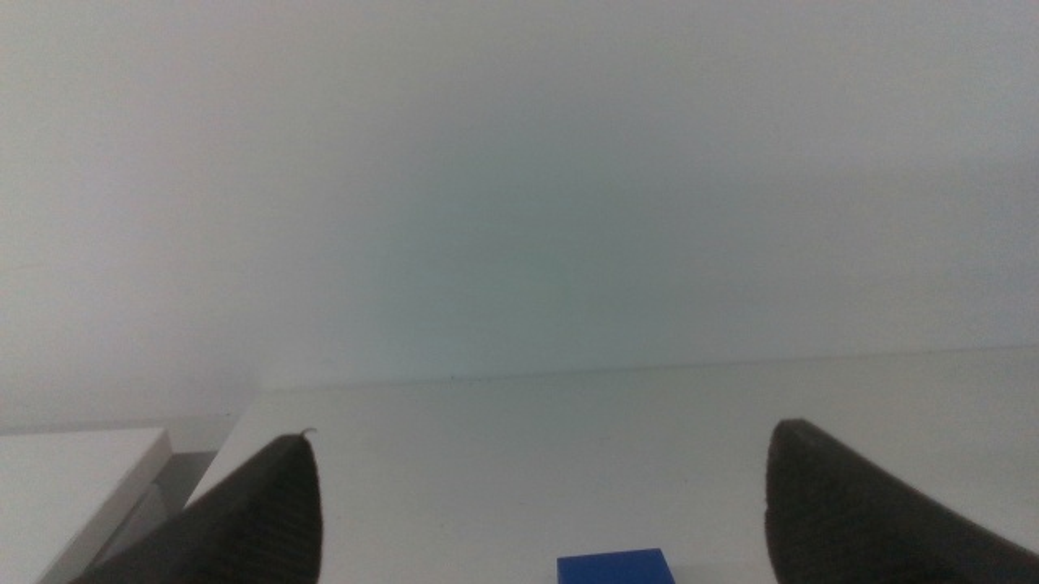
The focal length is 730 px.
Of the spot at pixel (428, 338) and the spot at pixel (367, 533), the spot at pixel (428, 338) is higher.
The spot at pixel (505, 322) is 2.0 in above the table.
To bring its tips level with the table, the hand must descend 8.7 in.
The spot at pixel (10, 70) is 10.9 in above the table.
